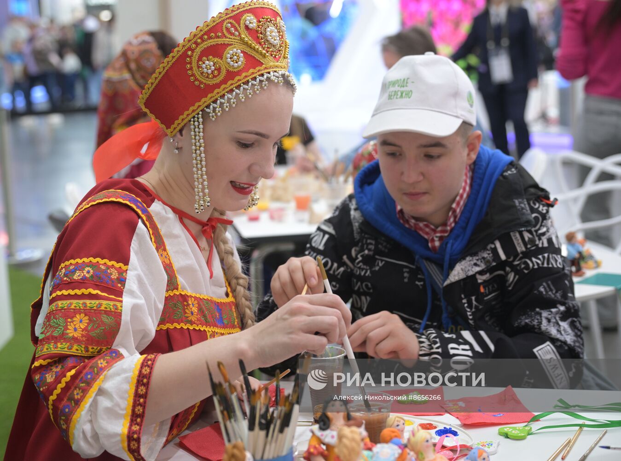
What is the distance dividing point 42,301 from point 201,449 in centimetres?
45

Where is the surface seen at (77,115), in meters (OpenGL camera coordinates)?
(-6.23, 3.07, -17.75)

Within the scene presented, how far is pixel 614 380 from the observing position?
1745mm

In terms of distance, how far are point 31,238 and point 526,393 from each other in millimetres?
6062

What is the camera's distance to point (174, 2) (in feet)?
17.5

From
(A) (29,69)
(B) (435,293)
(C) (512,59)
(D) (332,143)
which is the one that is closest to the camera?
(B) (435,293)

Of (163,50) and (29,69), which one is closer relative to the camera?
(163,50)

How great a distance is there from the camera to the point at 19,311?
16.0 ft

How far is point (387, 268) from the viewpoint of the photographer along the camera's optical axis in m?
2.00

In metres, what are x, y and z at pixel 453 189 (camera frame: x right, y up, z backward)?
(0.41, 0.12, -1.88)

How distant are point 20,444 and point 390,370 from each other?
0.83 meters

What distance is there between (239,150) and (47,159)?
10.4 metres

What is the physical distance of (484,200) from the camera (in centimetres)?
189

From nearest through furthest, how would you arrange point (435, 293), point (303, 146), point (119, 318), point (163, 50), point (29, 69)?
point (119, 318), point (435, 293), point (163, 50), point (303, 146), point (29, 69)

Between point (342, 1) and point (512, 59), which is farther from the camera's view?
point (342, 1)

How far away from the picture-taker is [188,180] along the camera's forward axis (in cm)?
145

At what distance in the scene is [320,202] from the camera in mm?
3836

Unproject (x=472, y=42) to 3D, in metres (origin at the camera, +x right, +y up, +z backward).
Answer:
(1.69, 1.96, -6.95)

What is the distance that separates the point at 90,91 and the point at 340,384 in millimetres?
19669

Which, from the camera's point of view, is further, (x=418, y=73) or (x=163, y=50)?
(x=163, y=50)

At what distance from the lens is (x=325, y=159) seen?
16.5ft

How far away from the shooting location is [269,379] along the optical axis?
214cm

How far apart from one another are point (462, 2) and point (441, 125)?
8157 millimetres
